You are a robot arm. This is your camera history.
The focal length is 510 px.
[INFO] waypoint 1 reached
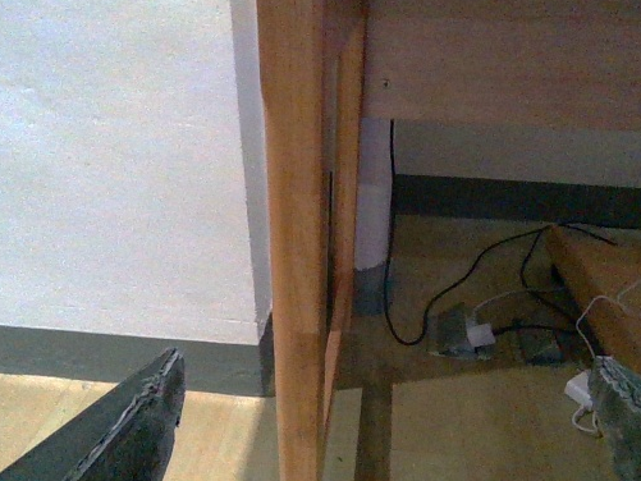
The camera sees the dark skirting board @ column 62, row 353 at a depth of 33.0 inches.
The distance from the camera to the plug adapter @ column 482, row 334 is 40.8 inches.
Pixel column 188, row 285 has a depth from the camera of 29.4 inches.
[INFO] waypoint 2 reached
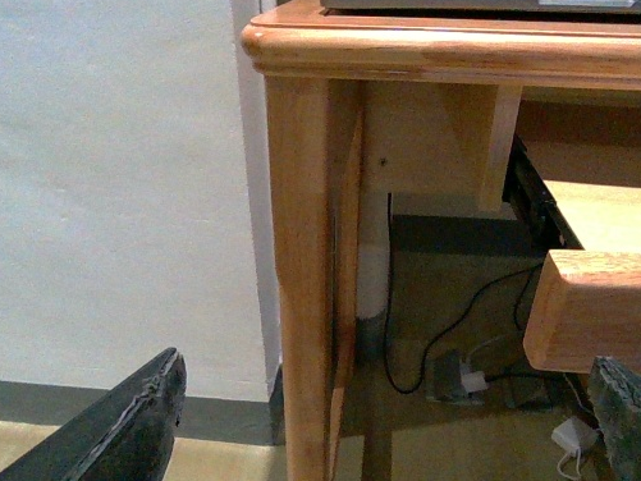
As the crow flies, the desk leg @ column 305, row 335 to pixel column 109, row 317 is 19.9 inches.
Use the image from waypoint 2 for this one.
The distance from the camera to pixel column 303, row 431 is 17.9 inches.
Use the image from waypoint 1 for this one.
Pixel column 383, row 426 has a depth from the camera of 35.5 inches.
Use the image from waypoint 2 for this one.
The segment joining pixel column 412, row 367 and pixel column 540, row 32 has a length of 36.8 inches.
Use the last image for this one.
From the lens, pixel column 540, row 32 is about 10.1 inches away.
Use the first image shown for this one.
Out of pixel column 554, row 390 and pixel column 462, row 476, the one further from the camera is pixel column 554, row 390.
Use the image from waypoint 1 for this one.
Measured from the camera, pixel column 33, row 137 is 25.8 inches away.
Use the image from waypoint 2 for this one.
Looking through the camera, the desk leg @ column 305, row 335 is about 15.4 inches away.
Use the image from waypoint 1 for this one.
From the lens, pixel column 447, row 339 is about 41.1 inches away.
